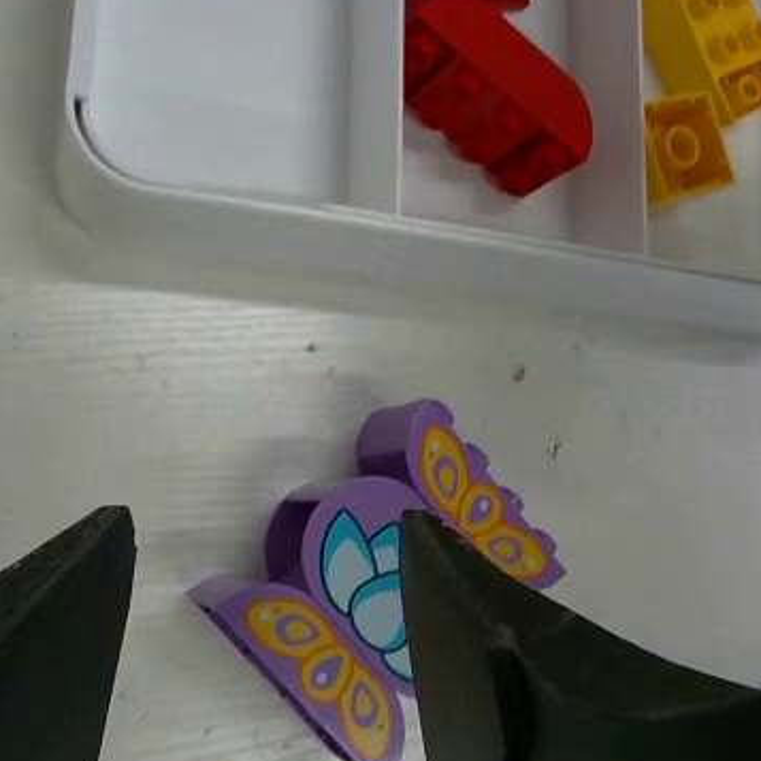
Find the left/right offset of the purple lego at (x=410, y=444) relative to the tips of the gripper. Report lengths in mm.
33mm right, approximately.
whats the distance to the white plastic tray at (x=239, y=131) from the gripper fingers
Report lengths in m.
Close to 0.131m.
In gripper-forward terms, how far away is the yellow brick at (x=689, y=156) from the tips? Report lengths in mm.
Roughly 150mm ahead of the tips.
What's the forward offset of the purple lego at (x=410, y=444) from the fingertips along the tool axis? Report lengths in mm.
Looks like 51mm.
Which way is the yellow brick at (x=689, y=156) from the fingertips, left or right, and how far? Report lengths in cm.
It comes to 12.8cm right.
